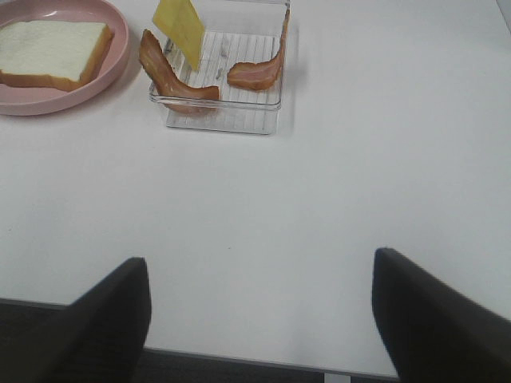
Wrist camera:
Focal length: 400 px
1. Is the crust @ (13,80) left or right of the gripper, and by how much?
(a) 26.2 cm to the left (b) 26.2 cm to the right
a
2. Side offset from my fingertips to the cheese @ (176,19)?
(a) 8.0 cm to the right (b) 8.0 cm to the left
b
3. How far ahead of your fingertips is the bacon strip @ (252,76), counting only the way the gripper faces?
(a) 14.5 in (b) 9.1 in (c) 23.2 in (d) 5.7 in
a
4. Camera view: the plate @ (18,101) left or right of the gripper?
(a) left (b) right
a
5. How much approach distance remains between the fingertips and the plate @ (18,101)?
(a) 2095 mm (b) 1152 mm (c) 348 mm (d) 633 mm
c
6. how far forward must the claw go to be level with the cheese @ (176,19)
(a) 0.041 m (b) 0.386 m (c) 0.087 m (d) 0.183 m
b
